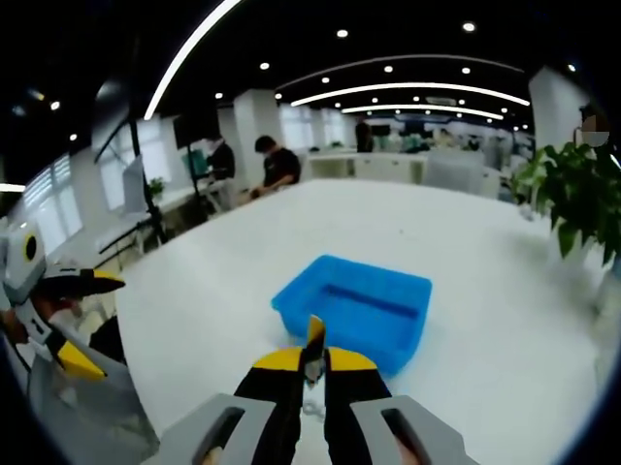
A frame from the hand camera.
The estimated depth of the blue container seen at (353,305) from the camera is 11 in.
The estimated depth of the point at (301,259) from the camera is 17 in.
The estimated depth of the point at (209,372) from the camera is 8 in.
